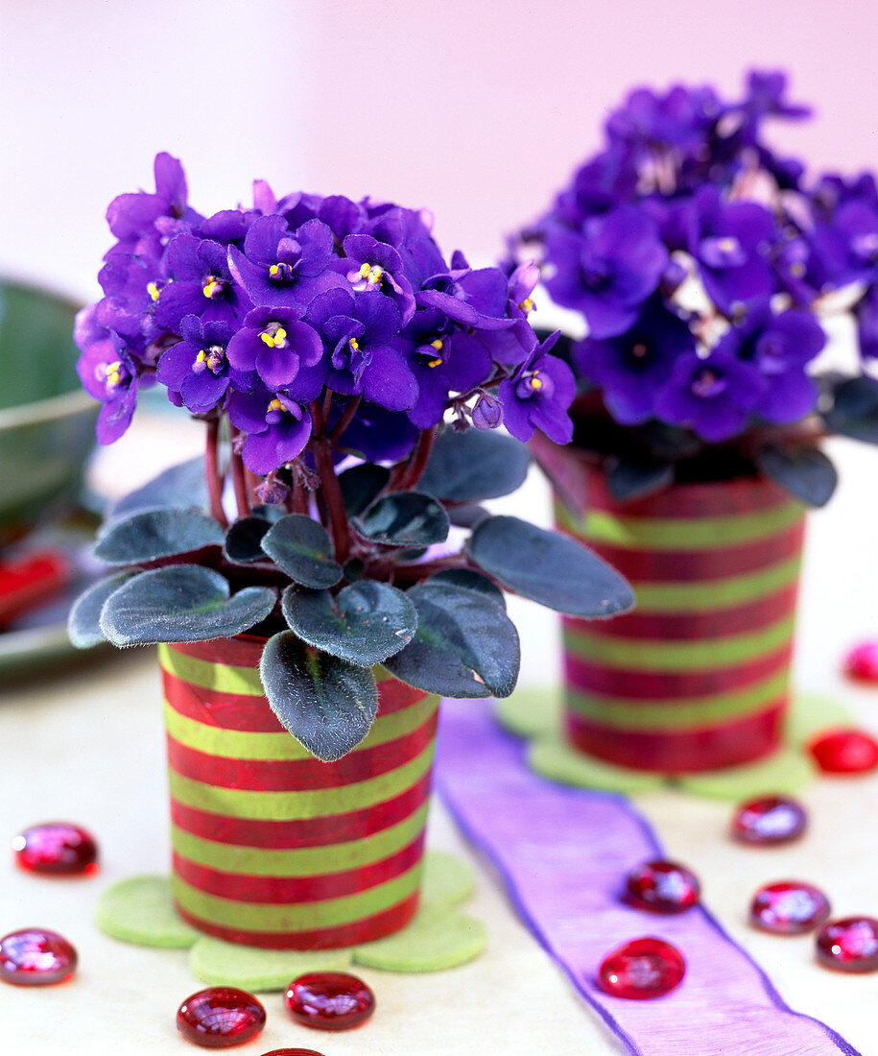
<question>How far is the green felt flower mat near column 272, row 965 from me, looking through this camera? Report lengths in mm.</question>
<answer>573 mm</answer>
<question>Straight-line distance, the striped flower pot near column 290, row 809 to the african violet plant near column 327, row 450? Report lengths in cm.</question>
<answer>10.1 cm</answer>
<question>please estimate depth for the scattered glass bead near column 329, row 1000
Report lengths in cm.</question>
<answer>54.9 cm</answer>
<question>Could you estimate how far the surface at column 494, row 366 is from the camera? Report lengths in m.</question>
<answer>0.547 m</answer>
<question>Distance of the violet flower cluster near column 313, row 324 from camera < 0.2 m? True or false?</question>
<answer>False</answer>
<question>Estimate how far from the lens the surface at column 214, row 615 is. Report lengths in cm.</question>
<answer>54.1 cm</answer>
